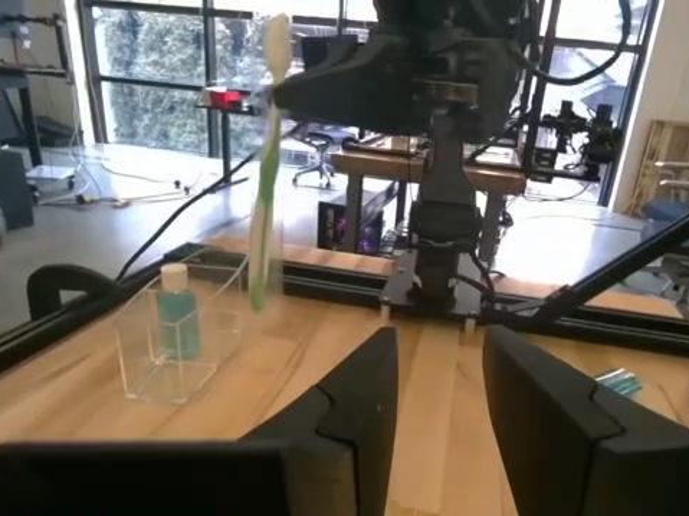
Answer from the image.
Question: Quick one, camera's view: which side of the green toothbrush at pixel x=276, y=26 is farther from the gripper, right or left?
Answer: Left

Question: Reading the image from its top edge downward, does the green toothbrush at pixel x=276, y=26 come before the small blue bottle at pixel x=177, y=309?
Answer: Yes

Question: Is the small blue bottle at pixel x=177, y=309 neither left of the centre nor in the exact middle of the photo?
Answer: No

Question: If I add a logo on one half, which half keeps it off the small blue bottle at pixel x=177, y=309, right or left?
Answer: Right

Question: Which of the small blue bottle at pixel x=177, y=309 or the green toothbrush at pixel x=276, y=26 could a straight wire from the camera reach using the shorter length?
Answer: The green toothbrush

